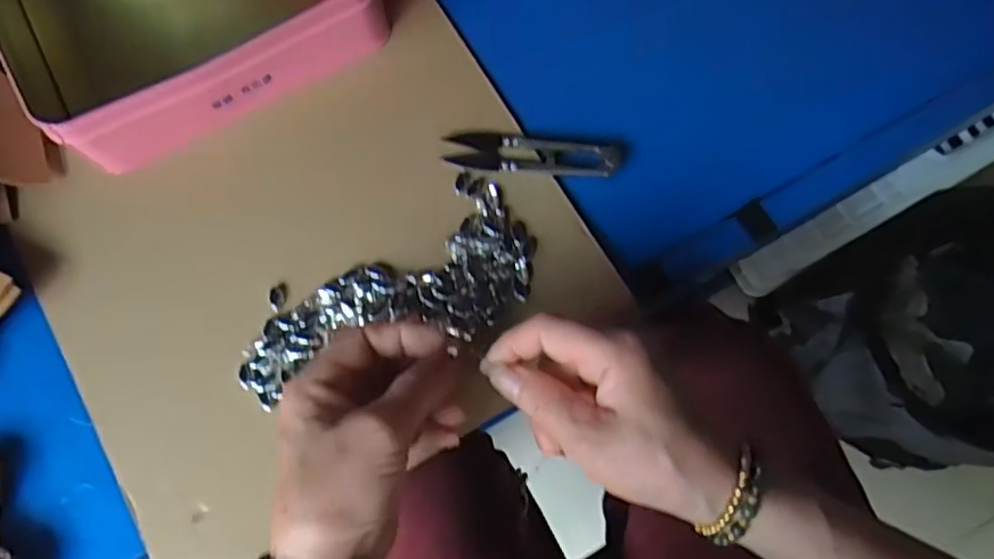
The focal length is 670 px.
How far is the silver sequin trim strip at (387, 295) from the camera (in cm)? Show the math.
Edges: (246, 391), (524, 222)
True size ≈ 18.2 cm
Apparent size = √((524 - 246)² + (391 - 222)²) = 325 px
Depth = focal length × true size / apparent size = 670 × 18.2 / 325 = 37.5 cm
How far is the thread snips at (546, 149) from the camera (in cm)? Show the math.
Edges: (444, 140), (625, 151)
True size ≈ 10.6 cm
Apparent size = √((625 - 444)² + (151 - 140)²) = 181 px
Depth = focal length × true size / apparent size = 670 × 10.6 / 181 = 39.2 cm
